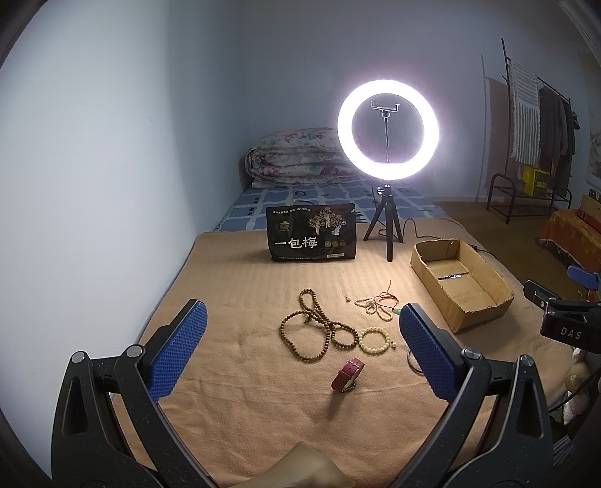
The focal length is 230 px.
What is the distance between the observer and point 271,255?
0.65 metres

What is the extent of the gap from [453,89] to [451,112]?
8.97 inches

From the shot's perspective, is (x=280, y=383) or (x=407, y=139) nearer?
(x=280, y=383)

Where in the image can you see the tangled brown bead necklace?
[316, 330]

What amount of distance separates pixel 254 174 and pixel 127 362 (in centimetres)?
132.5

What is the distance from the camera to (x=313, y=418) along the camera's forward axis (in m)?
0.26

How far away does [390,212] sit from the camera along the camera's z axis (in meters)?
0.60

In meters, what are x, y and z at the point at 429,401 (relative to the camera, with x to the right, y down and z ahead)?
(0.198, 0.254, 0.249)

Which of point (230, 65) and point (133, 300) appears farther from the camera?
point (230, 65)

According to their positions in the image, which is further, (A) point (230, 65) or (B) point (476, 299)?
(A) point (230, 65)

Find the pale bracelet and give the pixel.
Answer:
(374, 341)

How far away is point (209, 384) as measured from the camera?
309 mm

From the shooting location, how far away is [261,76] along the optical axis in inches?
53.44

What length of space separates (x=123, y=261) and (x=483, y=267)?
83.5cm

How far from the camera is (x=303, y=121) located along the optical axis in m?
1.54

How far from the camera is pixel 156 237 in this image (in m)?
0.52

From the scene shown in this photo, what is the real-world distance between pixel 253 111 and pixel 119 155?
52.61 inches

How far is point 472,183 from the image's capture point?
1.80 meters

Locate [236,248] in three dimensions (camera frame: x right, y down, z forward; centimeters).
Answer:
(-20.2, 3.4, 71.0)
